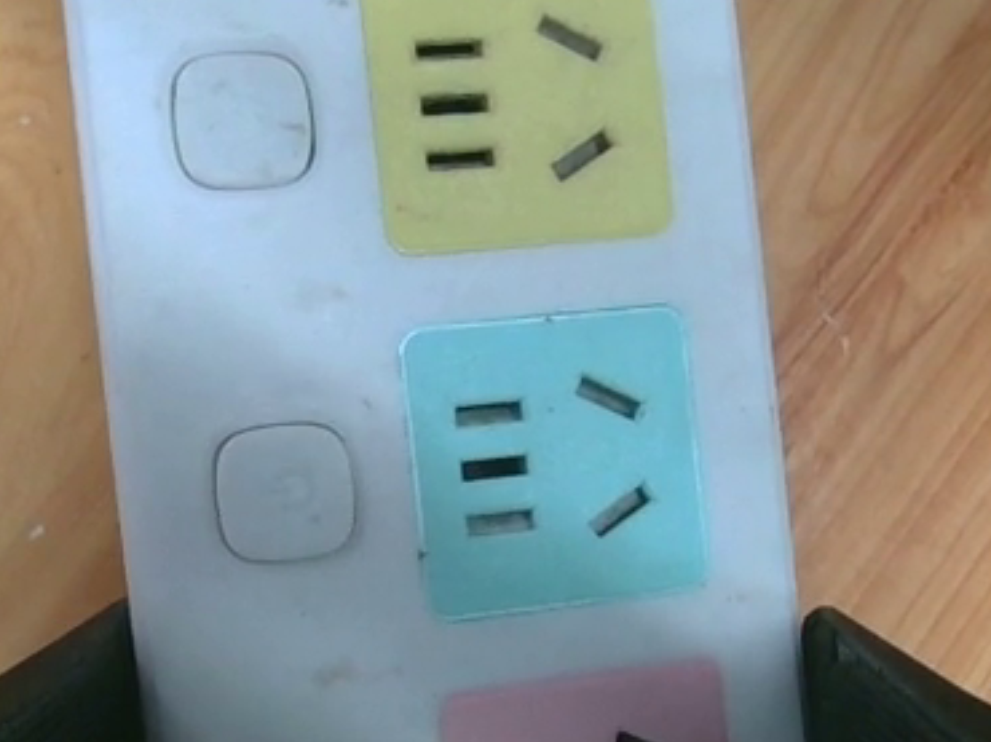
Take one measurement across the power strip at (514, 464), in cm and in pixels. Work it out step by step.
True size ≈ 7.4 cm
Opposite edges: (120, 506), (778, 437)
Apparent size = √((778 - 120)² + (506 - 437)²) = 662 px
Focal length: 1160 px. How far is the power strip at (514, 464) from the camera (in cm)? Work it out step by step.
Depth = focal length × true size / apparent size = 1160 × 7.4 / 662 = 13.0 cm
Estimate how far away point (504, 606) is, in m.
0.13
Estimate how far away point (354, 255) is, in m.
0.13
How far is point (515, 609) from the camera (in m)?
0.13
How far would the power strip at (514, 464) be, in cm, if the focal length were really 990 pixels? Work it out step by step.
Depth = focal length × true size / apparent size = 990 × 7.4 / 662 = 11.1 cm
